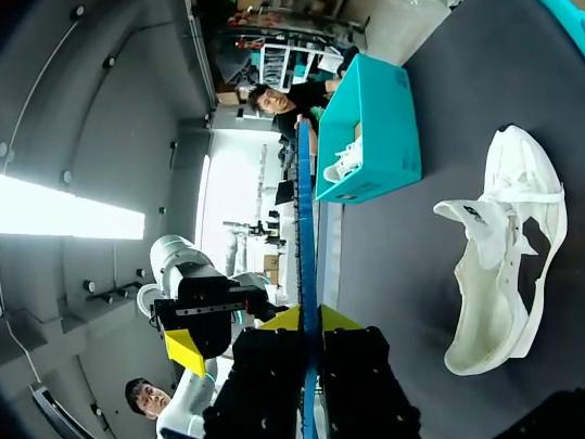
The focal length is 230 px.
Question: How far off is the shoe at pixel (501, 270) from whoever took this picture? (Unit: millimetres)
Answer: 129 millimeters

Question: In this picture, how far from the camera is point (220, 247)? (Unit: millimetres)
Answer: 4677 millimeters

Question: How far into the scene is point (430, 163), counting from the camera? (Unit: millimetres)
Answer: 376 millimeters

Question: How far is the shoe at pixel (501, 270) located from point (430, 163)? (Unit: millimetres)
Answer: 305 millimeters

Question: Work out how far point (460, 267) is from the camera's viewpoint. (Unit: millimetres)
Answer: 179 millimeters

Question: the camera and point (461, 214) less than 70 millimeters apart? Reply YES or NO.
Answer: NO

